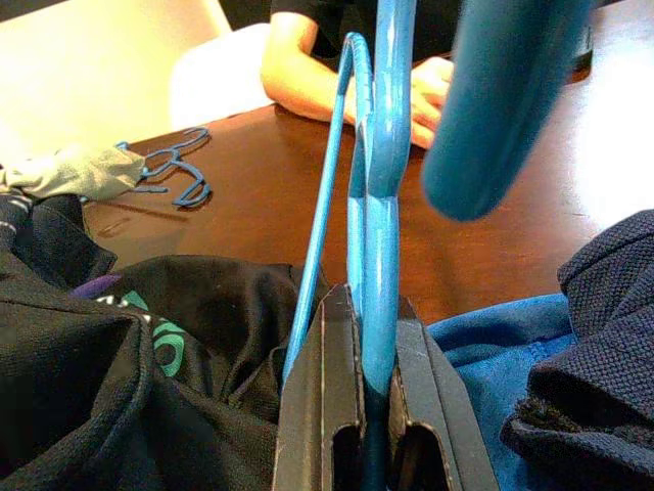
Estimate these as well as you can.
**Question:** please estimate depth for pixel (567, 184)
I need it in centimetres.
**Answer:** approximately 25.8 cm

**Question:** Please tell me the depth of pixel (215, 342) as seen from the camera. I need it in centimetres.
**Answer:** approximately 22.2 cm

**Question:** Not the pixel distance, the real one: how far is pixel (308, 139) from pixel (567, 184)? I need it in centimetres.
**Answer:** approximately 28.8 cm

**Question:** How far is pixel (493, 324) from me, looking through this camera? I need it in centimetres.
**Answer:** approximately 18.0 cm

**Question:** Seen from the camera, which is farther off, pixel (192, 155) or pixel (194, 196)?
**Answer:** pixel (192, 155)

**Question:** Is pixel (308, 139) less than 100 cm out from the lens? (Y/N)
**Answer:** Y

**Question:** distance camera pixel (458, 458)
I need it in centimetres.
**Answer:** approximately 5.6 cm

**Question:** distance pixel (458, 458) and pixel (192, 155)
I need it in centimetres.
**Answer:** approximately 57.1 cm

